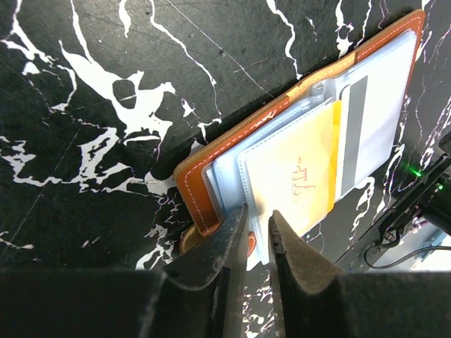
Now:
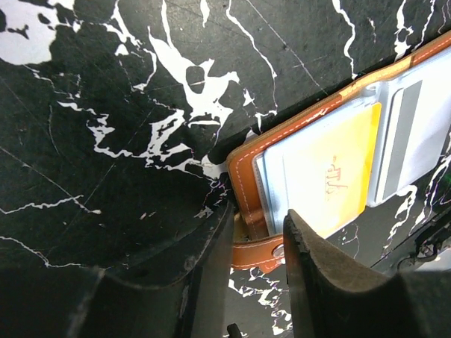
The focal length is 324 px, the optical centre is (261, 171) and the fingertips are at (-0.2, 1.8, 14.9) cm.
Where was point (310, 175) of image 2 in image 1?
[275, 178]
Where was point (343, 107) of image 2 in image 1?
[292, 108]
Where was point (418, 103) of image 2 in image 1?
[366, 98]
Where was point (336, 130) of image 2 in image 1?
[298, 131]
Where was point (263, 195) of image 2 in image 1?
[217, 205]
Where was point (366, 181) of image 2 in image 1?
[333, 179]
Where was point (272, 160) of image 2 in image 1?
[223, 170]
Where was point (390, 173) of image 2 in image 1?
[346, 168]
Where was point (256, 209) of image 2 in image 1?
[212, 220]
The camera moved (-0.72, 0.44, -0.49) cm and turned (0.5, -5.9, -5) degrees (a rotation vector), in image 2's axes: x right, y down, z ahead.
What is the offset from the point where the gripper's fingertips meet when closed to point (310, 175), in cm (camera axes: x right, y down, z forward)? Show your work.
Same point in image 1: (275, 178)
Lens distortion: too large to triangulate
Depth by eye ≈ 15.2 cm
Right of the camera = (x − centre x) × depth / focal length = (310 − 261) × 15.2 / 324 = 2.3 cm
Down from the camera = (y − centre y) × depth / focal length = (175 − 171) × 15.2 / 324 = 0.2 cm
Offset = (right, down, depth) − fingertips = (2.3, 0.2, 15.2) − (-0.2, 1.8, 14.9) = (2.5, -1.6, 0.3) cm
Between the fingers? maybe
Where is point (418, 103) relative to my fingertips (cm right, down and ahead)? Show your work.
Same point in image 1: (366, 98)
Lens distortion: small
Corrected for the turn = (366, 98) rotated by (-0.5, 5.9, 5) degrees = (410, 109)
Shift in x = 410 − 418 = -8 px, too small to triangulate
Depth by eye ≈ 16.6 cm
Right of the camera = (x − centre x) × depth / focal length = (418 − 261) × 16.6 / 324 = 8.0 cm
Down from the camera = (y − centre y) × depth / focal length = (103 − 171) × 16.6 / 324 = -3.5 cm
Offset = (right, down, depth) − fingertips = (8.0, -3.5, 16.6) − (-0.2, 1.8, 14.9) = (8.2, -5.3, 1.7) cm
Between the fingers? no
